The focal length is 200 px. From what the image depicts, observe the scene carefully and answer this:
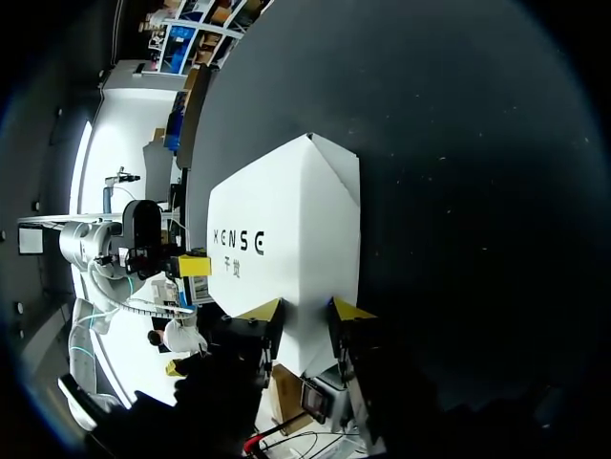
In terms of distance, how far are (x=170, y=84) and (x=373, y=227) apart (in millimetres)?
4042

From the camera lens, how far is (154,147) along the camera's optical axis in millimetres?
2244

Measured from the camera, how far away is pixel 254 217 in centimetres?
13.2

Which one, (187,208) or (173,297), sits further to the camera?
(173,297)

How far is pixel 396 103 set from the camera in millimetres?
93

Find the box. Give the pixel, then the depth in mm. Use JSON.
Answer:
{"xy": [285, 239], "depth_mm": 107}

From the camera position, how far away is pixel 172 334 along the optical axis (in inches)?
59.42

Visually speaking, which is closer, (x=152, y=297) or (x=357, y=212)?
(x=357, y=212)

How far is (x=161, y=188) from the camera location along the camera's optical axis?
2339 mm

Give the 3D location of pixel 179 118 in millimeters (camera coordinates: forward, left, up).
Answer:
(1614, 1395, 1218)

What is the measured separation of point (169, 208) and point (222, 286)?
55.02 inches

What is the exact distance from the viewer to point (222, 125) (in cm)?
35.4

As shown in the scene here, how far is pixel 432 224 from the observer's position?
0.276 ft

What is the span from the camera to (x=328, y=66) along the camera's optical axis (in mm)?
131

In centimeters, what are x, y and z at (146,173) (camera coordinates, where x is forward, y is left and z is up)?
(223.3, 244.5, 85.4)

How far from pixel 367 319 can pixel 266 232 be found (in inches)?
2.97

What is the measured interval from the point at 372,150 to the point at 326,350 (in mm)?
125

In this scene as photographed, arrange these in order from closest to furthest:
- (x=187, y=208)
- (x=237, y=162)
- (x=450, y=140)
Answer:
1. (x=450, y=140)
2. (x=237, y=162)
3. (x=187, y=208)
